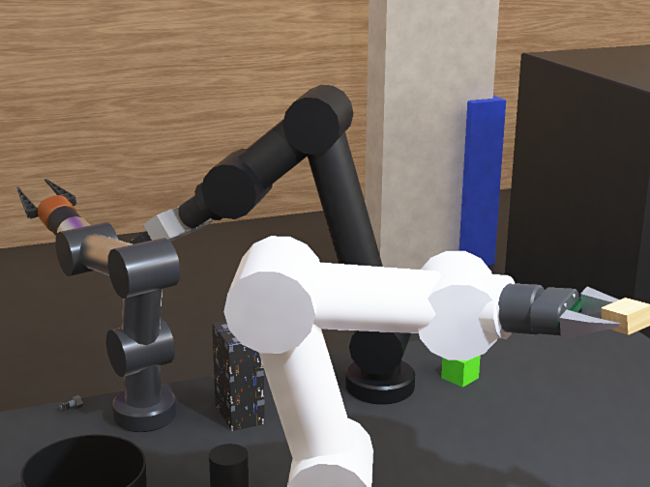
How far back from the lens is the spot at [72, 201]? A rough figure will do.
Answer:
6 feet
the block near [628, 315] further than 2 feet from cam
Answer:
Yes
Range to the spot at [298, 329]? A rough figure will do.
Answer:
4 feet
